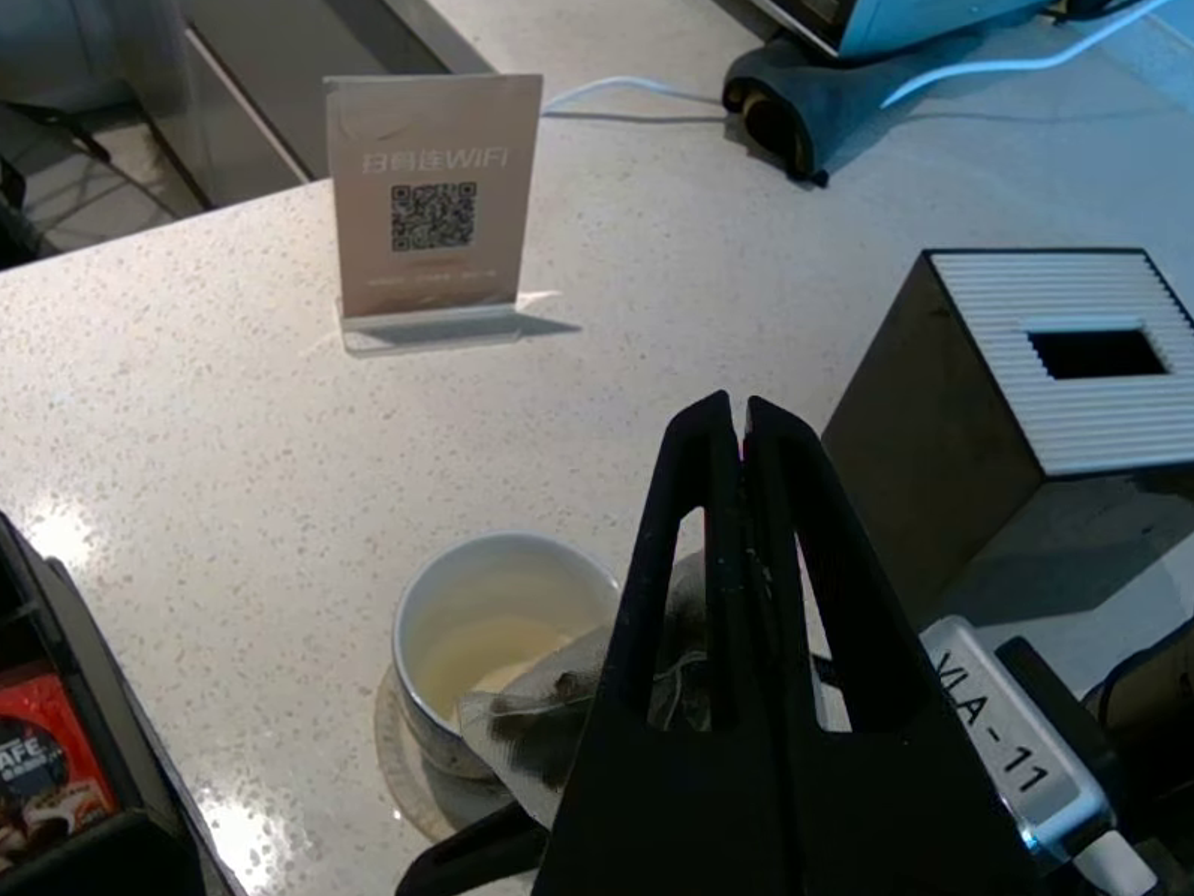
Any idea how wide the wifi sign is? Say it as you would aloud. ten centimetres
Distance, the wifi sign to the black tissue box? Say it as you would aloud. thirty-one centimetres
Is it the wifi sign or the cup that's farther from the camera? the wifi sign
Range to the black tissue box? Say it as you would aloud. forty-two centimetres
